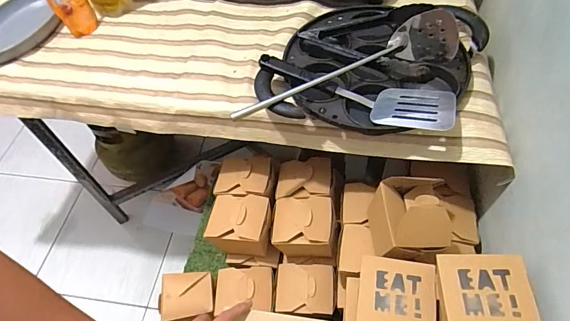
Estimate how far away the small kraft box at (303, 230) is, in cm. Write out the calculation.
Endpoints: (272, 226), (335, 226)
True size ≈ 11.0 cm
Size in the image = 335 − 272 = 63 px
Focal length ≈ 380 px
Distance = focal length × true size ÷ size in the image = 380 × 11.0 ÷ 63 = 66.3 cm
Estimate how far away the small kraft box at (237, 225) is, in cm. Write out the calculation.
Endpoints: (206, 225), (270, 225)
True size ≈ 11.4 cm
Size in the image = 270 − 206 = 64 px
Distance = focal length × true size ÷ size in the image = 380 × 11.4 ÷ 64 = 67.7 cm
